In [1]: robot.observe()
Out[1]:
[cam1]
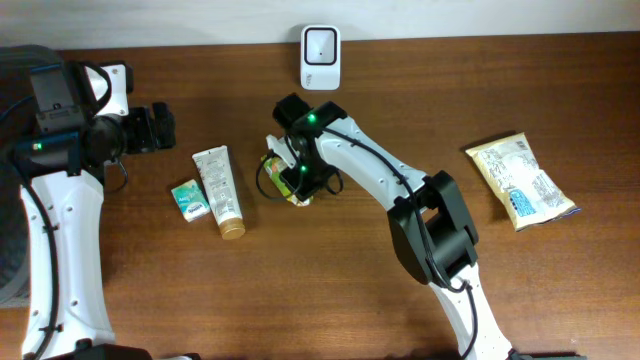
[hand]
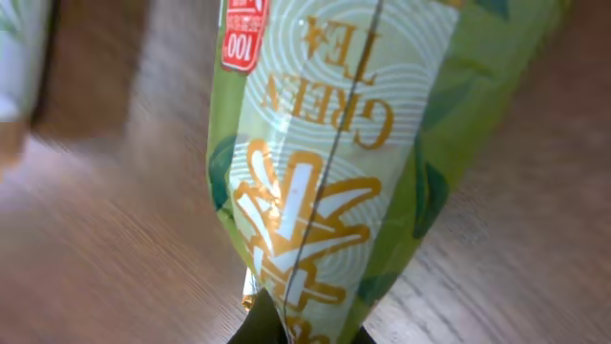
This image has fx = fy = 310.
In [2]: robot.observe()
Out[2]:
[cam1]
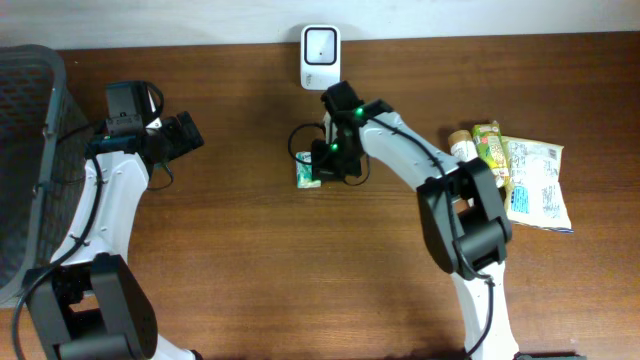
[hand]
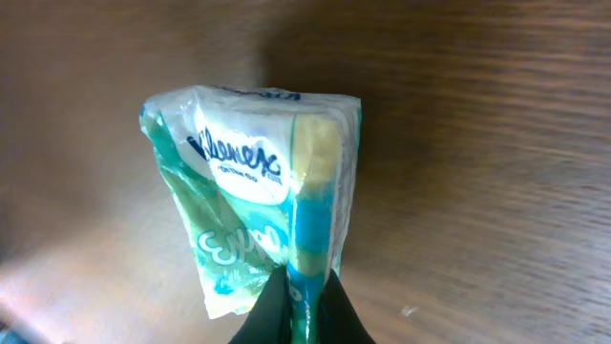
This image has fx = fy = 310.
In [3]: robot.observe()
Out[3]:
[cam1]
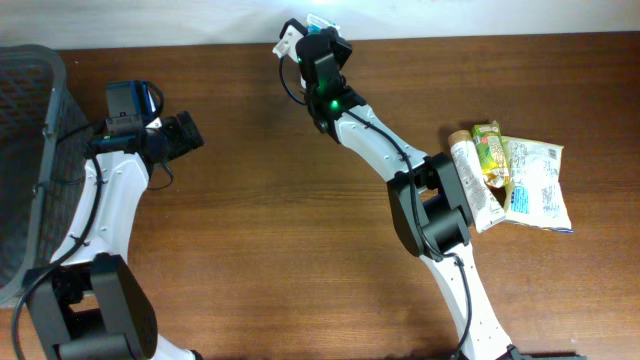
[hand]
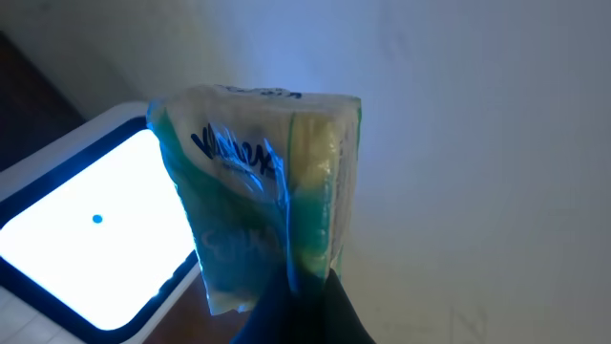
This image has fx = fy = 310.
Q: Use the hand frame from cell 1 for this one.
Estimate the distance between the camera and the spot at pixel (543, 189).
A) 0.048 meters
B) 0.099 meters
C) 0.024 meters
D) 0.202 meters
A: B
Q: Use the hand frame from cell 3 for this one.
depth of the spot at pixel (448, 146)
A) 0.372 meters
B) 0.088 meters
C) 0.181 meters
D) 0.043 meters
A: C
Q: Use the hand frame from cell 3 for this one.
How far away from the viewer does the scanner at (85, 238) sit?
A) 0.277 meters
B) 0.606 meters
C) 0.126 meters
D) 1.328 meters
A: C
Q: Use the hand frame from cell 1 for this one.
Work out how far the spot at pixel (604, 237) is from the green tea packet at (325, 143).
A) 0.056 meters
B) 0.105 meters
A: B
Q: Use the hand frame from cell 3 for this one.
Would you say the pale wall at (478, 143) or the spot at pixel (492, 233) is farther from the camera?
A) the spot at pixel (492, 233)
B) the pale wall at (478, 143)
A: A
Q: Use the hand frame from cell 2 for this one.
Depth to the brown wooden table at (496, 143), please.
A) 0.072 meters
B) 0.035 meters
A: A
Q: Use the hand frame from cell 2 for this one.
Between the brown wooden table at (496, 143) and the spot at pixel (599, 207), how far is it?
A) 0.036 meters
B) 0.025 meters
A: B
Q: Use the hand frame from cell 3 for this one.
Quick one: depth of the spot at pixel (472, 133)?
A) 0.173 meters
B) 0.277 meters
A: A
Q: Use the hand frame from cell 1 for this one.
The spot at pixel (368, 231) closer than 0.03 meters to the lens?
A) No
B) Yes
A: A
